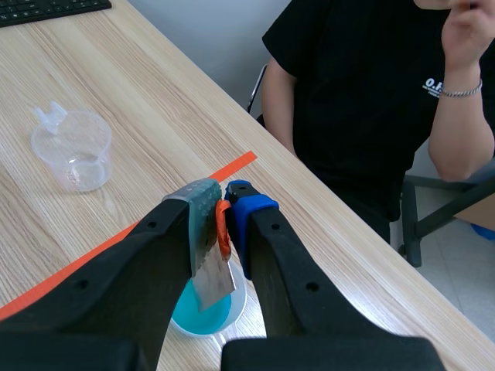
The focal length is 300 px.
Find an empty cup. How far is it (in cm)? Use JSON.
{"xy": [73, 148], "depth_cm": 46.2}
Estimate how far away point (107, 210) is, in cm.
44.0
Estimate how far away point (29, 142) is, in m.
0.465
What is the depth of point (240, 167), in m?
0.538
